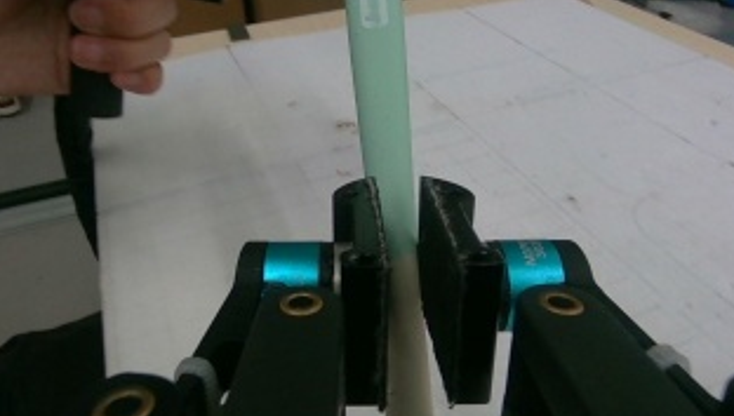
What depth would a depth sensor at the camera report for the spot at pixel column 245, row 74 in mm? 430mm.
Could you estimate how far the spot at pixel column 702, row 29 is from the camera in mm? That's 2193mm.
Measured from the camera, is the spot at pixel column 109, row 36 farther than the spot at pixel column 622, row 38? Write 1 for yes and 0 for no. 0
